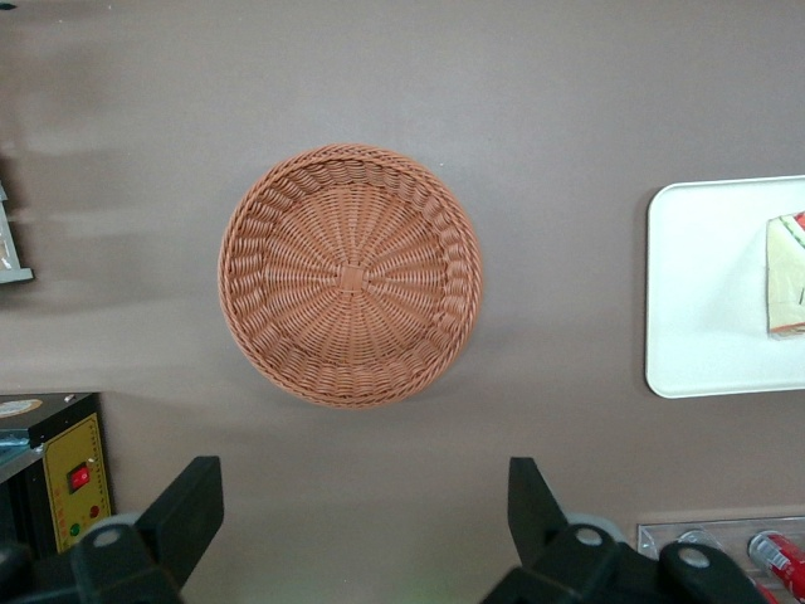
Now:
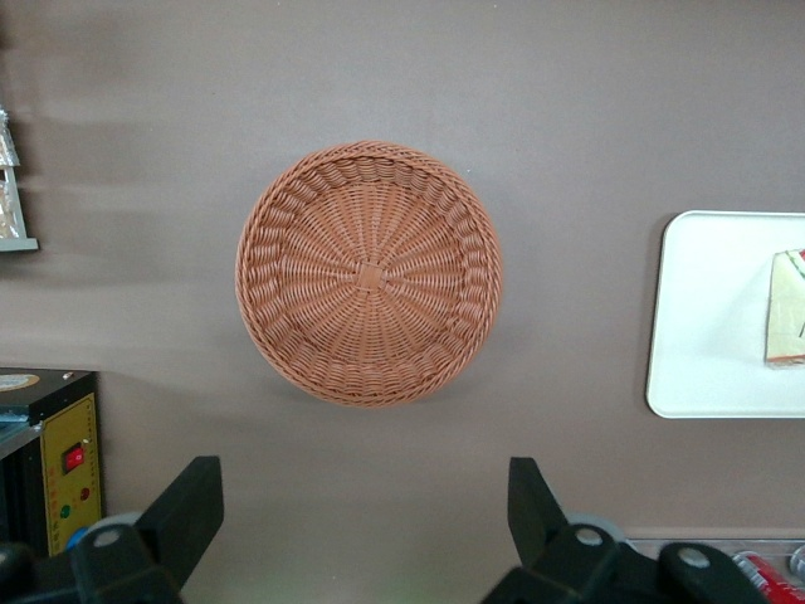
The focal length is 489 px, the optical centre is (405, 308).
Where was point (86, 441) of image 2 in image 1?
[91, 460]
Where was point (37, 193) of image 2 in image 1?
[27, 224]
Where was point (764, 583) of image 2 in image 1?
[786, 562]
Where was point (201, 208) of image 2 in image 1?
[184, 225]
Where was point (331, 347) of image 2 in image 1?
[320, 352]
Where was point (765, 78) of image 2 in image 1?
[739, 41]
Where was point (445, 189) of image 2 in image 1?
[417, 185]
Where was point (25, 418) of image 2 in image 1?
[26, 441]
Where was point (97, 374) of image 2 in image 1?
[98, 394]
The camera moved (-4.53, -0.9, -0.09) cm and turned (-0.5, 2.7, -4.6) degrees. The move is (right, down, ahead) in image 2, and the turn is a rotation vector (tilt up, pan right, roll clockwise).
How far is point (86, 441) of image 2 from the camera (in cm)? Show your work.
In image 1: (91, 460)
Lens distortion: small
With the camera's turn undone = (91, 460) rotated by (0.5, -2.7, 4.6) degrees = (47, 433)
Disparity in x = 47 - 86 = -39 px
Pixels from centre = 47 - 405 = -358 px
Depth = (focal length * move right - pixels from centre * move ahead) / disparity = (489 * (-4.53) - (-358) * (-0.09)) / (-39) = (-2215.17 - 32.22) / (-39) = -2247.39 / (-39) = 57.6 cm
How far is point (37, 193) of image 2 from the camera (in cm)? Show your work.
In image 1: (27, 224)
Lens distortion: small
With the camera's turn undone = (27, 224) rotated by (0.5, -2.7, 4.6) degrees = (-3, 184)
Disparity in x = -3 - 37 = -40 px
Pixels from centre = -3 - 405 = -408 px
Depth = (focal length * move right - pixels from centre * move ahead) / disparity = (489 * (-4.53) - (-408) * (-0.09)) / (-40) = (-2215.17 - 36.72) / (-40) = -2251.89 / (-40) = 56.3 cm
